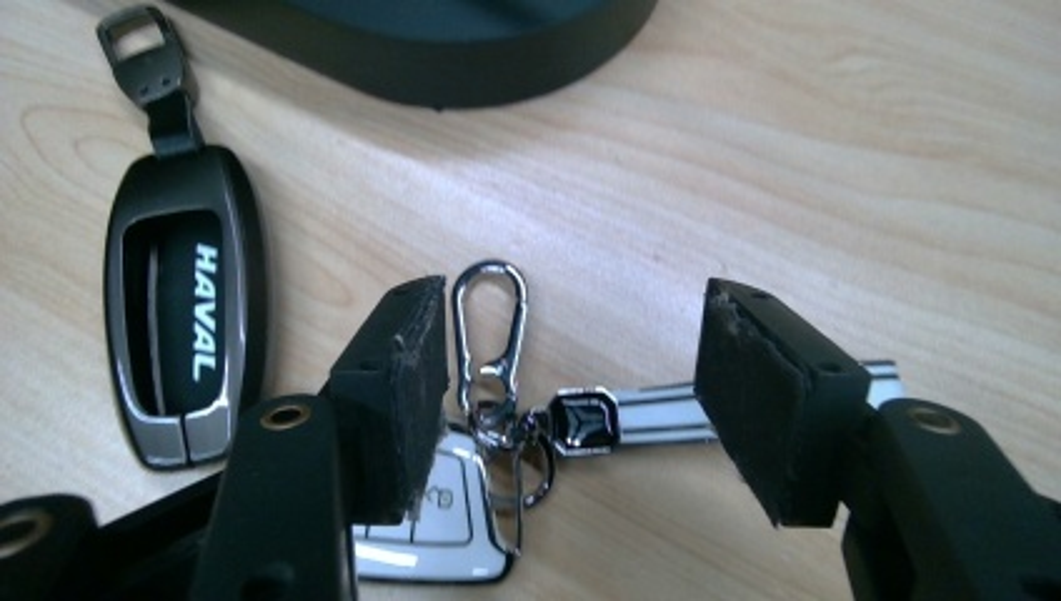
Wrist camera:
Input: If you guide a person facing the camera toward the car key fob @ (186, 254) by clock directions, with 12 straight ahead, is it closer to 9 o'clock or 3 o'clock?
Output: 3 o'clock
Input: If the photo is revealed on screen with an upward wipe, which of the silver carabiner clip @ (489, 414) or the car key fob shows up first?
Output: the silver carabiner clip
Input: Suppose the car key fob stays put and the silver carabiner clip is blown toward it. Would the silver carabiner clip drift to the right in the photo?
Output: no
